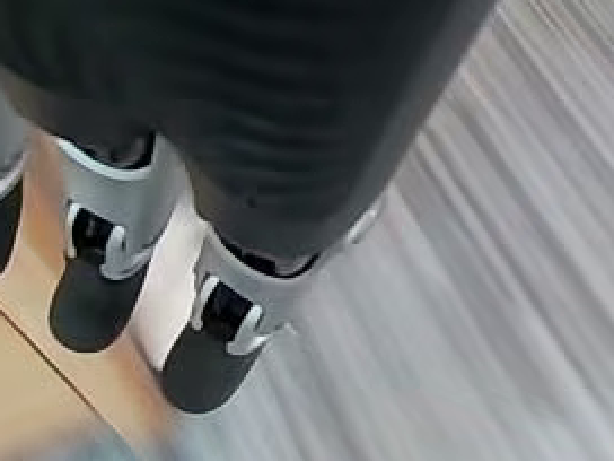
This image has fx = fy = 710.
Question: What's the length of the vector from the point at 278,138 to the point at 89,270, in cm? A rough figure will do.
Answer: 10 centimetres.

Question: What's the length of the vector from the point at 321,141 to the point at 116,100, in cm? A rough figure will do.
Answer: 2 centimetres.

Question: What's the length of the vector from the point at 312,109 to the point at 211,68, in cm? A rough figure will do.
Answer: 1 centimetre.

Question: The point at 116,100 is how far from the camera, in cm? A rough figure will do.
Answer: 6 centimetres.

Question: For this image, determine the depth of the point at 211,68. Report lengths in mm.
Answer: 59 millimetres.

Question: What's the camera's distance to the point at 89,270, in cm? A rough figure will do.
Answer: 15 centimetres.

